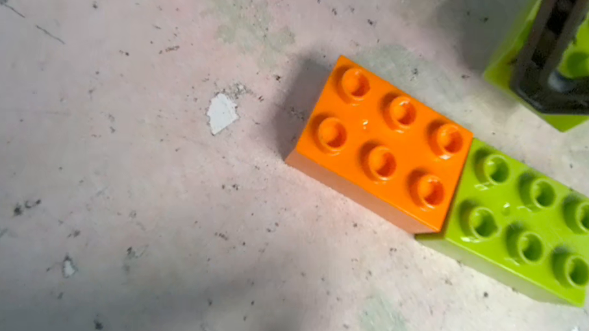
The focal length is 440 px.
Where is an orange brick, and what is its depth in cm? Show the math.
Pixel: (376, 143)
Edges: (314, 109), (455, 189)
Apparent size = √((455 − 314)² + (189 − 109)²) = 162 px
True size ≈ 4.6 cm
Depth = focal length × true size ÷ apparent size = 440 × 4.6 ÷ 162 = 12.5 cm
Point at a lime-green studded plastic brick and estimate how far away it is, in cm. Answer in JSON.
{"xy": [523, 224], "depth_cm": 12.8}
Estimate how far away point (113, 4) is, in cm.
13.9
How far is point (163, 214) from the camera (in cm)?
12.9
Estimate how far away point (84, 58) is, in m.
0.134
